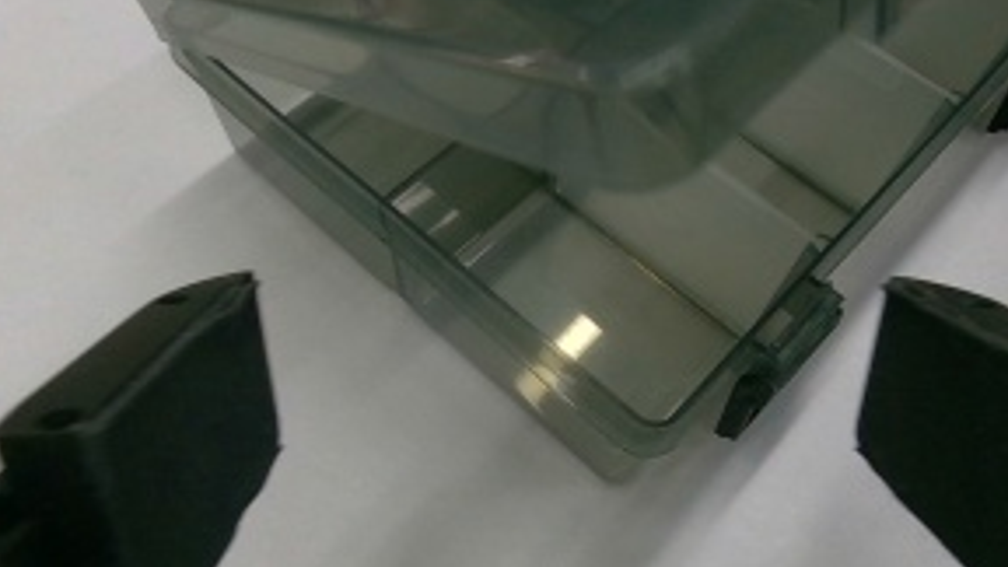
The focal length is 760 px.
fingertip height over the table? 5.7 centimetres
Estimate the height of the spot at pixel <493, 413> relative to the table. 0.0 centimetres
